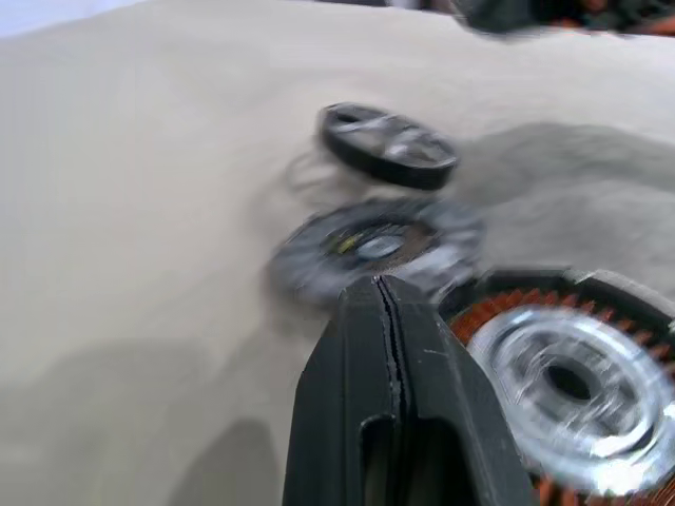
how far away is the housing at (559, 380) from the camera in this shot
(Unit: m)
0.13 m
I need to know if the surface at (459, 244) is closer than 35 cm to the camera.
Yes
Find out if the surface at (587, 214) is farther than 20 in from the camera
No
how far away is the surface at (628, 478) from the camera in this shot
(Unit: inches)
4 in
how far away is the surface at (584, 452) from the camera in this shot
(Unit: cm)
11 cm
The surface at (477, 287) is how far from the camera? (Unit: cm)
14 cm
